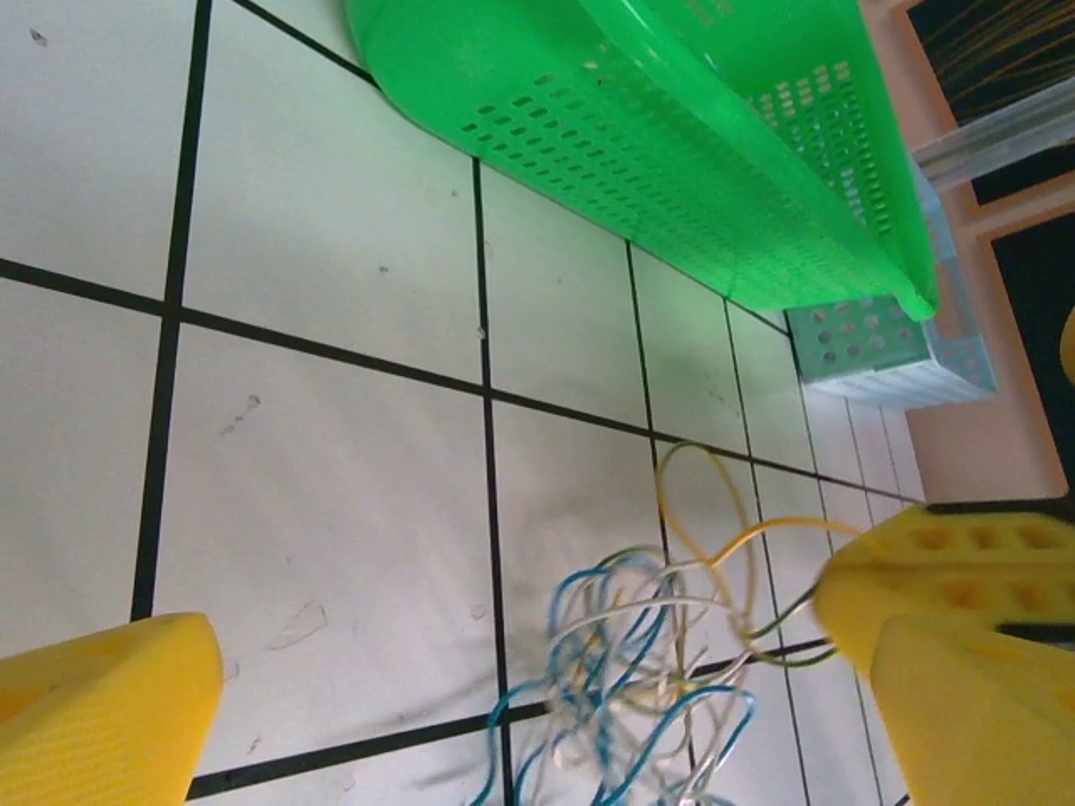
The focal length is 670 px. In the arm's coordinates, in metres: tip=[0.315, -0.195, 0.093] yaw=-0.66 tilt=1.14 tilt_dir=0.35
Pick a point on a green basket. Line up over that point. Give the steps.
Green basket: pixel (613, 104)
Where the gripper would land: (253, 664)
Gap right in the image ≈ 0.049 m
Gap up in the image ≈ 0.157 m
Image right, in the arm's axes = (cos(yaw), sin(yaw)) = (cos(-0.66), sin(-0.66)) = (0.790, -0.613)
Image up, in the arm's axes = (-sin(yaw), cos(yaw)) = (0.613, 0.790)
Move = gap right × image right + gap up × image up = 0.049 × (0.790, -0.613) + 0.157 × (0.613, 0.790) = (0.135, 0.094) m
Goal = tip + move = (0.315, -0.195) + (0.135, 0.094) = (0.450, -0.101) m
Distance to move = √(0.135² + 0.094²) = 0.165 m
Lined up already (within 0.02 m)? 0.165 ≥ 0.02, so no
